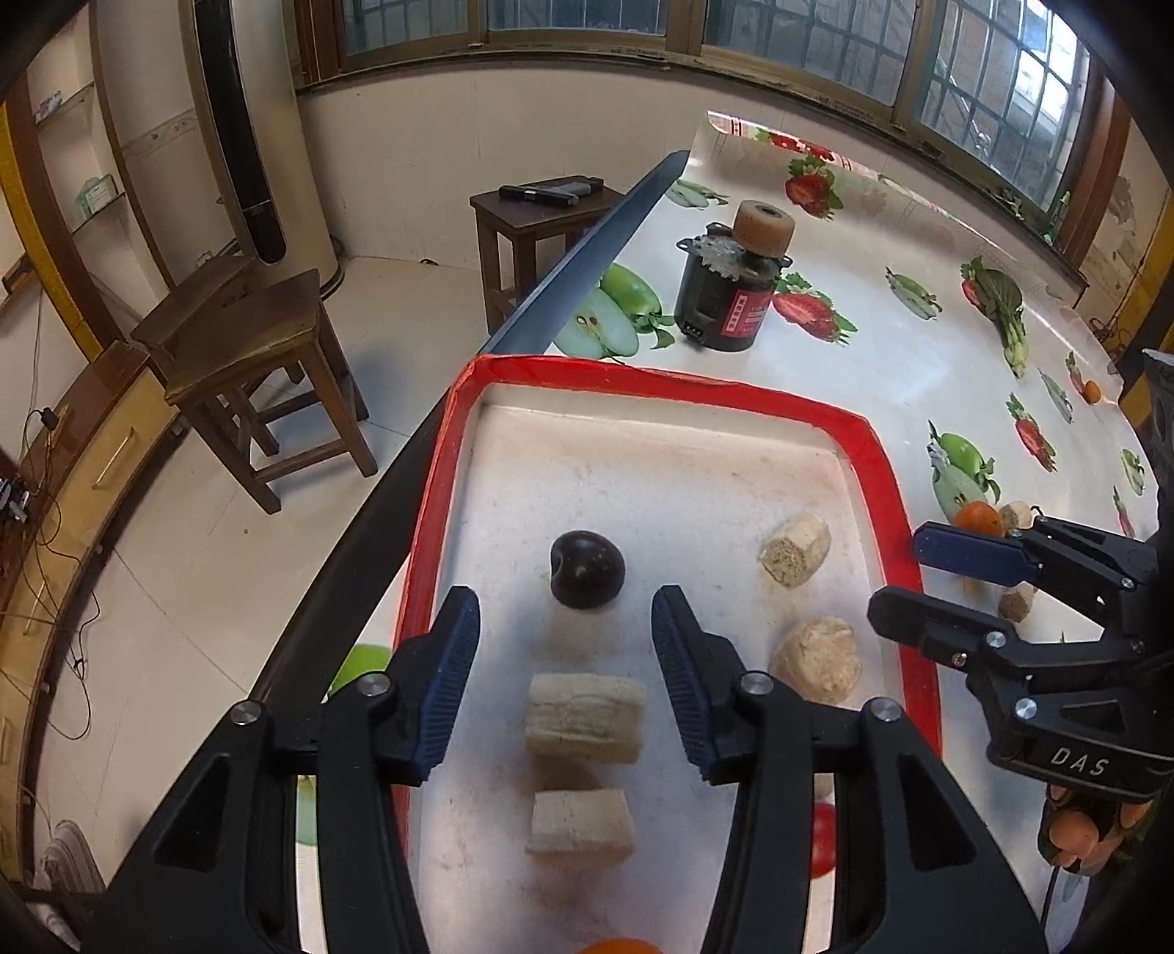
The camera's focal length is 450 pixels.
Input: How wide is the dark plum, for grasping purposes?
Output: Roughly 2.6 cm.
Input: Need depth of the tan roller from the camera.
Output: Roughly 19.7 cm.
Input: What's the distance from my viewpoint to the dark plum?
Output: Roughly 14.8 cm.
